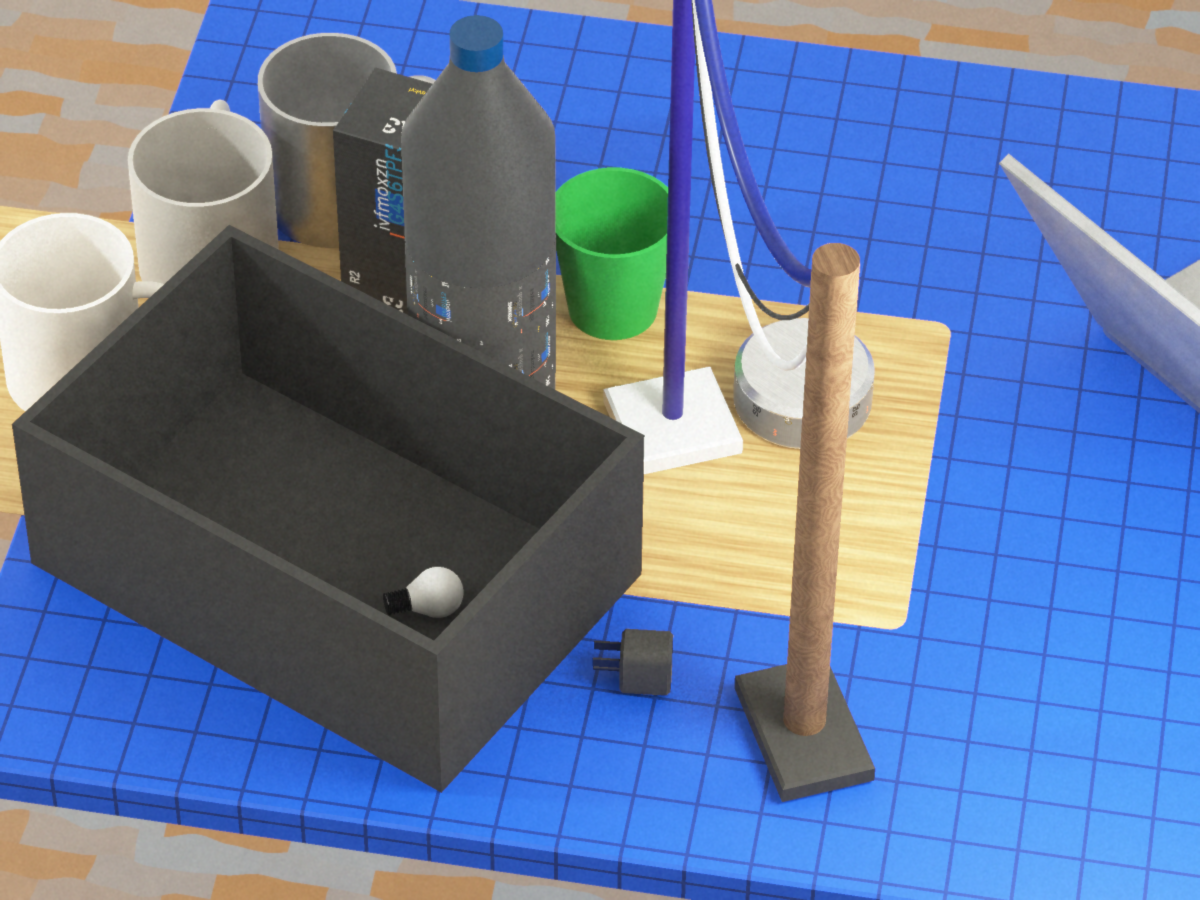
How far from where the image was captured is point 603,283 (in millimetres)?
2533

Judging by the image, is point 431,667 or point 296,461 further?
point 296,461

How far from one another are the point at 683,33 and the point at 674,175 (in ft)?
0.354

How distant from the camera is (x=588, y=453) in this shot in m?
2.391

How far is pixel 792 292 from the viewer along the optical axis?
2610mm

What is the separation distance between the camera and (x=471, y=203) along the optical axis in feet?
7.682

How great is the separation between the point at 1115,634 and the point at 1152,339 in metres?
0.183

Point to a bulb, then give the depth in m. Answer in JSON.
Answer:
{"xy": [428, 594], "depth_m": 2.399}

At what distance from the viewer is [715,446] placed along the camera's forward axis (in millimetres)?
2501

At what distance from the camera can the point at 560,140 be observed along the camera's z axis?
2.705 metres

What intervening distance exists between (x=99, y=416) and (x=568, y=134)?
0.433 metres

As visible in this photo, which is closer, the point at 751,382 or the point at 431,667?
the point at 431,667

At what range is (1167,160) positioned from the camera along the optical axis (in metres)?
2.696

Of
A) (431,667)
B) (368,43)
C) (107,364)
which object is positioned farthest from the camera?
(368,43)

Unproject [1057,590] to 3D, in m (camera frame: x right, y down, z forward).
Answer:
(0.269, 0.083, 2.442)

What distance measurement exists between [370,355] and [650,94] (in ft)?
1.214

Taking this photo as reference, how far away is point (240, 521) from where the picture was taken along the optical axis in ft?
8.104

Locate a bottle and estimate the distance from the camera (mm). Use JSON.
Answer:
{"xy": [482, 206], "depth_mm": 2343}

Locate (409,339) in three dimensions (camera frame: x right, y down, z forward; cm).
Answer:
(-11.1, -6.5, 242.6)
